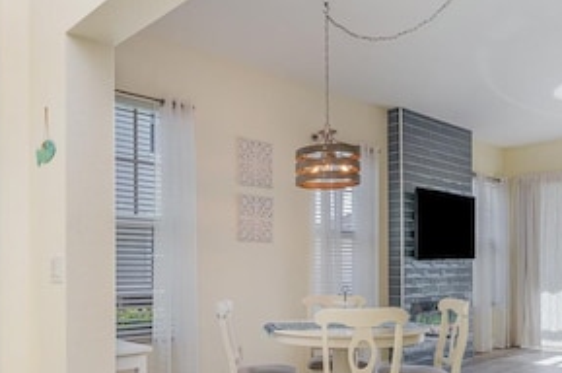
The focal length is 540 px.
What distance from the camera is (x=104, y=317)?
7.20 ft

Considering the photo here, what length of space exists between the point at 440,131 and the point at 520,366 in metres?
2.95

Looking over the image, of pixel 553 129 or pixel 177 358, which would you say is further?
pixel 553 129

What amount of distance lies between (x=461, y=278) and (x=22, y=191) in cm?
573

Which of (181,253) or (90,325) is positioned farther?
(181,253)

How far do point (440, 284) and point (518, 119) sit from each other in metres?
2.21

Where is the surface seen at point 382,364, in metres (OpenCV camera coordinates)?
(0.69, 1.24, 3.62)

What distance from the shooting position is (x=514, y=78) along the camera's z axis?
5.42 metres

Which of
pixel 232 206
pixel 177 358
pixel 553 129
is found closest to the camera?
pixel 177 358

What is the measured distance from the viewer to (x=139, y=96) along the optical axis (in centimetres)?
405

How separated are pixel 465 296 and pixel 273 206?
333 cm

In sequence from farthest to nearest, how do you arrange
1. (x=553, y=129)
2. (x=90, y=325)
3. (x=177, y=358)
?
1. (x=553, y=129)
2. (x=177, y=358)
3. (x=90, y=325)

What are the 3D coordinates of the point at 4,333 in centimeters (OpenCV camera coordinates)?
(-123, 65, 223)

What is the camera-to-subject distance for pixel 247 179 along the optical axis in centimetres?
472

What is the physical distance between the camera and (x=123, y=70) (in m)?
4.06

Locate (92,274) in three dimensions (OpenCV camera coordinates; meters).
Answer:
(-0.80, 0.38, 2.18)

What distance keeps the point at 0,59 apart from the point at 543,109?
229 inches

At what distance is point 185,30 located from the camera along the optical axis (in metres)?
4.23

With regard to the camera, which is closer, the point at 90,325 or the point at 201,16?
the point at 90,325

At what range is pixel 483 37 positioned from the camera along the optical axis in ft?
14.7

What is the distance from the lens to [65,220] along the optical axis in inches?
84.3

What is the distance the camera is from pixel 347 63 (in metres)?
4.94

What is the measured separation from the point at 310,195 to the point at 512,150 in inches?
182
